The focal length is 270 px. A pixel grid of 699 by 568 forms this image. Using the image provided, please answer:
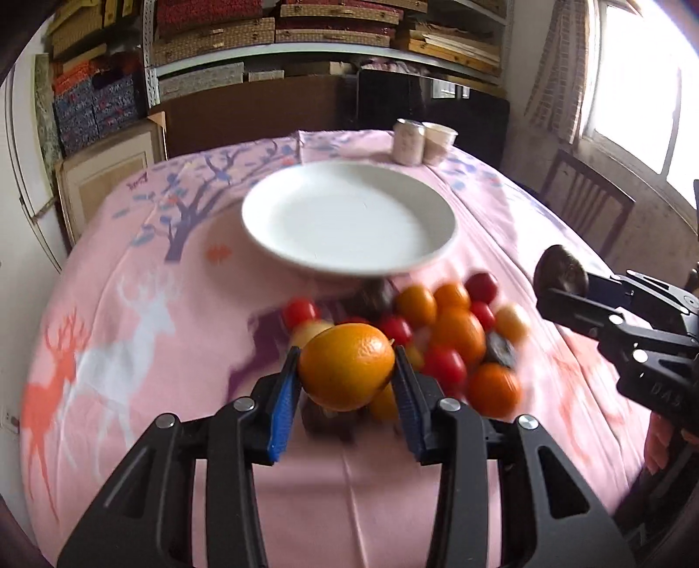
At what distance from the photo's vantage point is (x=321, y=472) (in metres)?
0.14

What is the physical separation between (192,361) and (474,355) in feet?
0.73

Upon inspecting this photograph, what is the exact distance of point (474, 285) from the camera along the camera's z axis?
0.766 ft

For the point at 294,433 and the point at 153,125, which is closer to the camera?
the point at 294,433

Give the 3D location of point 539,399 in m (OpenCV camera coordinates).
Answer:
(0.168, 0.097, 0.174)

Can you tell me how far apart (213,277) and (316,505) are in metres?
0.23

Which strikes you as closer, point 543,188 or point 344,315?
point 344,315

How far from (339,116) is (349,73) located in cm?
27.9

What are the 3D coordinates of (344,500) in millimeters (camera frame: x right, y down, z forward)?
(-1, 135, 131)

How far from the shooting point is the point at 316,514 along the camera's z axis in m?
0.12

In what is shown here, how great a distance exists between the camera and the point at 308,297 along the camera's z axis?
0.814ft

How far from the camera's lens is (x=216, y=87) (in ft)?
2.66

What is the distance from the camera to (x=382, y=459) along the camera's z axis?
0.498 feet

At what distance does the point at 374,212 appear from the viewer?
34.9 centimetres

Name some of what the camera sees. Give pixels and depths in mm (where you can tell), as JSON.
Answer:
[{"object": "empty white plate", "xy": [306, 258]}, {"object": "pink deer tablecloth", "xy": [131, 332], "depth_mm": 198}, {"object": "wooden chair", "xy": [586, 201]}, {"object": "dark fruit", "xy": [562, 273], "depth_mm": 123}]

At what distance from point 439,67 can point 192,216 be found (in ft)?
4.83

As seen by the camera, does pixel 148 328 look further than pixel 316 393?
Yes

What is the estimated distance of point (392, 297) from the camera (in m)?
0.22
